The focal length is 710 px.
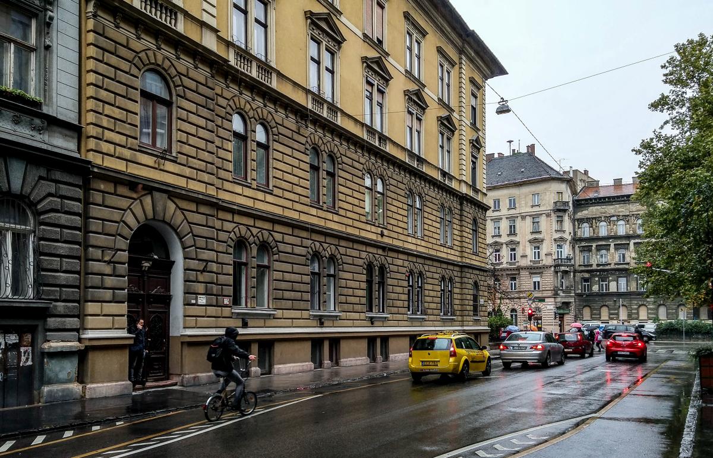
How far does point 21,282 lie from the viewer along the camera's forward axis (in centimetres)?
1559

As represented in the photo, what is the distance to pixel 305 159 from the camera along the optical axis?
2689 centimetres

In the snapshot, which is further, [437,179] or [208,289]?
[437,179]

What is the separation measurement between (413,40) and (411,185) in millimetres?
7943

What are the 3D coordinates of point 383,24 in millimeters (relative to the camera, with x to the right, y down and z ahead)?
(1305, -9881, 34250)

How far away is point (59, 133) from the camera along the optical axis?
16531 mm

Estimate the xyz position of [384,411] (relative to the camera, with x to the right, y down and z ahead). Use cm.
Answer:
(60, 387, 1509)

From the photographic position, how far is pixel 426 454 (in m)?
10.3

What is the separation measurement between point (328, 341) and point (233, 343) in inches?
564

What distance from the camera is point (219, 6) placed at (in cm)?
2219

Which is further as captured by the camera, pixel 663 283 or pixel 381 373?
pixel 663 283

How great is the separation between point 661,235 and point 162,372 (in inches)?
731

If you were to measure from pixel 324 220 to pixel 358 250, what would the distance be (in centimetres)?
330

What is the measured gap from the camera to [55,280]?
52.7ft

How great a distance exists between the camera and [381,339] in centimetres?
3300

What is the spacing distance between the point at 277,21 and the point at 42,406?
15.7 m

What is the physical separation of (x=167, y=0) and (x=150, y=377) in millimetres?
10437

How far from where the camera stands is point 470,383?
72.2ft

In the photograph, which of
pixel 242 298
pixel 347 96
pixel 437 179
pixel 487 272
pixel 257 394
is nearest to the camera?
pixel 257 394

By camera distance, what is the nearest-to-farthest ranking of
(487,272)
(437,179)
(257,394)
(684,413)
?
1. (684,413)
2. (257,394)
3. (437,179)
4. (487,272)

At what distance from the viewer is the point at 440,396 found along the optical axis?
1822 centimetres

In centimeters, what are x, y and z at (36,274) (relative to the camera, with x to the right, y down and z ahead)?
(-710, 101, 1575)
